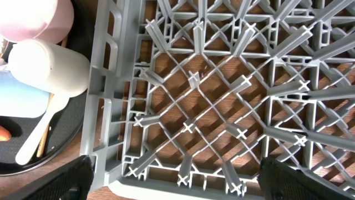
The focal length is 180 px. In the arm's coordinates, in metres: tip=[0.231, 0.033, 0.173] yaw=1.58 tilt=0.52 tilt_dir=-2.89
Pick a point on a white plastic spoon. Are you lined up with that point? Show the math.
White plastic spoon: at (36, 139)
Going straight down, the gripper lands at: (192, 131)
Gap right in the picture ≈ -0.260 m
Gap up in the picture ≈ -0.020 m
Picture right, in the arm's axes = (cos(yaw), sin(yaw)) = (cos(1.58), sin(1.58)) = (-0.009, 1.000)
Picture up, in the arm's axes = (-sin(yaw), cos(yaw)) = (-1.000, -0.009)
Move = gap right · picture right + gap up · picture up = -0.260 · (-0.009, 1.000) + (-0.020) · (-1.000, -0.009) = (0.022, -0.260) m
Target = tip + move = (0.231, 0.033) + (0.022, -0.260) = (0.253, -0.227) m
Length of the move = √(0.022² + (-0.260)²) = 0.261 m
Lined up (within 0.02 m)? 0.261 ≥ 0.02, so no
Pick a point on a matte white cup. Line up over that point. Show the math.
Matte white cup: at (47, 69)
Going straight down, the gripper lands at: (192, 131)
Gap right in the picture ≈ -0.172 m
Gap up in the picture ≈ 0.080 m
Picture right, in the arm's axes = (cos(yaw), sin(yaw)) = (cos(1.58), sin(1.58)) = (-0.009, 1.000)
Picture up, in the arm's axes = (-sin(yaw), cos(yaw)) = (-1.000, -0.009)
Move = gap right · picture right + gap up · picture up = -0.172 · (-0.009, 1.000) + 0.080 · (-1.000, -0.009) = (-0.078, -0.173) m
Target = tip + move = (0.231, 0.033) + (-0.078, -0.173) = (0.153, -0.140) m
Length of the move = √((-0.078)² + (-0.173)²) = 0.190 m
Lined up before the move (within 0.02 m)? 0.190 ≥ 0.02, so no
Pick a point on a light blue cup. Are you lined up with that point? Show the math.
Light blue cup: at (22, 100)
Going straight down, the gripper lands at: (192, 131)
Gap right in the picture ≈ -0.251 m
Gap up in the picture ≈ 0.044 m
Picture right, in the arm's axes = (cos(yaw), sin(yaw)) = (cos(1.58), sin(1.58)) = (-0.009, 1.000)
Picture up, in the arm's axes = (-sin(yaw), cos(yaw)) = (-1.000, -0.009)
Move = gap right · picture right + gap up · picture up = -0.251 · (-0.009, 1.000) + 0.044 · (-1.000, -0.009) = (-0.042, -0.251) m
Target = tip + move = (0.231, 0.033) + (-0.042, -0.251) = (0.189, -0.218) m
Length of the move = √((-0.042)² + (-0.251)²) = 0.254 m
Lined up (within 0.02 m)? 0.254 ≥ 0.02, so no
